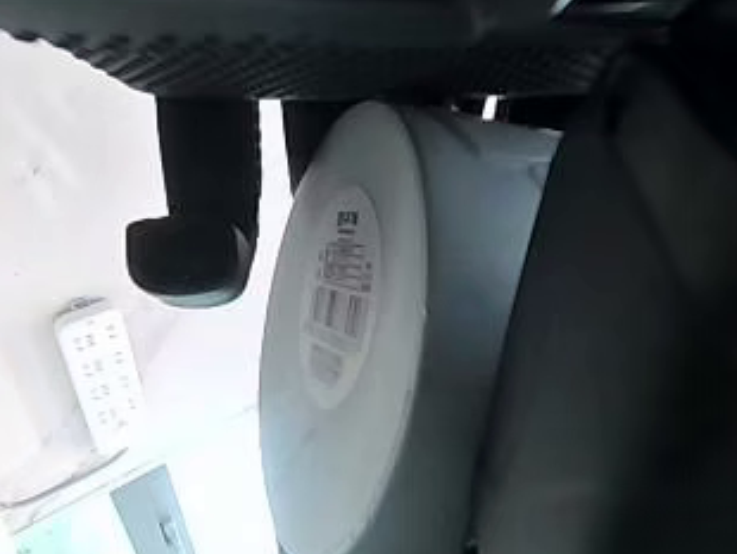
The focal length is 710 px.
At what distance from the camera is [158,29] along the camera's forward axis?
0.06m

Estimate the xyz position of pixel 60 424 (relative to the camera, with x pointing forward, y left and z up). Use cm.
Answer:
(88.6, 39.2, -18.8)

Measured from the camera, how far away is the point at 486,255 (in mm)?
78

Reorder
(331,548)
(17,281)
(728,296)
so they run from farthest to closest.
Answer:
(17,281) > (331,548) > (728,296)

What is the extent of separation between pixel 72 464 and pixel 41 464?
0.142 ft

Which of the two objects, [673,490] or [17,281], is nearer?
[673,490]

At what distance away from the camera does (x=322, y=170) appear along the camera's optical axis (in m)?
0.10

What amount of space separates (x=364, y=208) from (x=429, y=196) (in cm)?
1.2

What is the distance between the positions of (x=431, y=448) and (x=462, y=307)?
0.052 feet

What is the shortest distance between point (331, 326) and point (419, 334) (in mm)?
20

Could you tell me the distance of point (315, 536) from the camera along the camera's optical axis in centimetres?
9.0

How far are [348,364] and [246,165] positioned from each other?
0.174ft

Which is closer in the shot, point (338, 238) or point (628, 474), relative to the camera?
point (628, 474)

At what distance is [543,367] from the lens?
0.204ft

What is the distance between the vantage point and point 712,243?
0.05 meters

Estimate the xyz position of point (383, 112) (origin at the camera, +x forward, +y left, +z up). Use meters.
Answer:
(0.089, -0.002, 0.020)

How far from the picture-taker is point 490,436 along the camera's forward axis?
0.07m

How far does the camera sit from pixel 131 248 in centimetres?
12.7

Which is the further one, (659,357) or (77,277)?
(77,277)

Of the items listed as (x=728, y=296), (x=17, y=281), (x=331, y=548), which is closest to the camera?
(x=728, y=296)

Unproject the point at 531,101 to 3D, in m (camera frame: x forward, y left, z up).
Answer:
(0.099, -0.022, 0.024)

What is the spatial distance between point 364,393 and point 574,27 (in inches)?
1.78

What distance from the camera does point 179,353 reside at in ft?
3.12
